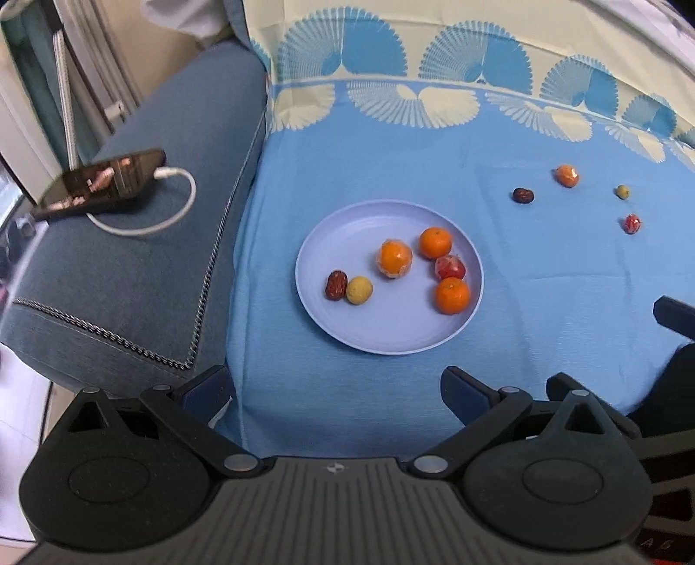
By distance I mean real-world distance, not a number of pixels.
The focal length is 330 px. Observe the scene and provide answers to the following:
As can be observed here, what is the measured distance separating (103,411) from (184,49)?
3.307 ft

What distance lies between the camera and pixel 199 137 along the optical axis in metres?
0.336

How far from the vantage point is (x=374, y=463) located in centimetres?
6.1

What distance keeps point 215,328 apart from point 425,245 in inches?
9.46

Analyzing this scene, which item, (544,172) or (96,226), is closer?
(96,226)

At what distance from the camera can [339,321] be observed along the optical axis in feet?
1.072

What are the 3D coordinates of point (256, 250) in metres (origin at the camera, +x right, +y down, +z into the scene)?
(-0.100, -0.048, 0.381)

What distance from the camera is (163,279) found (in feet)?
0.825

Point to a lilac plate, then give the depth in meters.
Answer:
[342, 226], 0.384 meters

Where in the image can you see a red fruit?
[632,223]

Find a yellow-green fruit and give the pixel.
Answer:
[622, 191]

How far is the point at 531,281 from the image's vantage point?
0.335 metres

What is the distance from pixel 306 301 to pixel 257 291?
6.5 centimetres

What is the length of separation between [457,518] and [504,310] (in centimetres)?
32.0

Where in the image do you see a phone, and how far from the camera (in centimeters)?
(100, 183), 23.9 centimeters

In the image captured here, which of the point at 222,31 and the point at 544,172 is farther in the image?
the point at 222,31

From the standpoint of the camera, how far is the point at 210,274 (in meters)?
0.323

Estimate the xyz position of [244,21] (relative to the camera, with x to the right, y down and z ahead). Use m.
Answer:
(-0.194, -0.555, 0.474)

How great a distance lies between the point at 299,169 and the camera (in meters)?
0.477

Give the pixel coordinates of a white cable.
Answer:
(193, 192)

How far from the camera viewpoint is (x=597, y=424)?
0.207 feet

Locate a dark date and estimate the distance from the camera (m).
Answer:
(335, 285), 0.333 m

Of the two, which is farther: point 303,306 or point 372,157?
point 372,157
